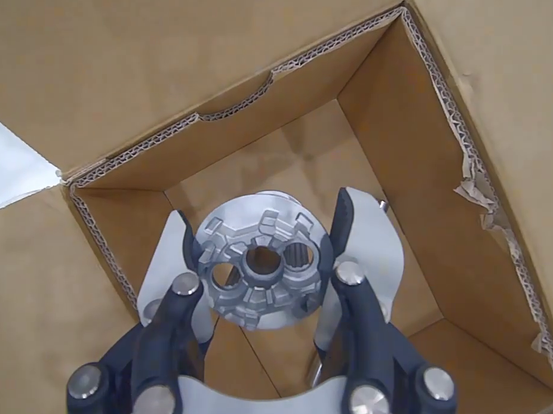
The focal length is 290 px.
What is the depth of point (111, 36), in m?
0.127
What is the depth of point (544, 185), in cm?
16.5
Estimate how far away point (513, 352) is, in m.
0.229
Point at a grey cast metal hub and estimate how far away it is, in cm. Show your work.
Pixel: (274, 293)
Edge pixels: (248, 195), (281, 327)
Span in pixels = √((281 − 248)² + (327 − 195)²) = 136 px
Actual span ≈ 5.2 cm
Distance from the camera = focal length × actual span ÷ span in pixels = 290 × 5.2 ÷ 136 = 11.1 cm
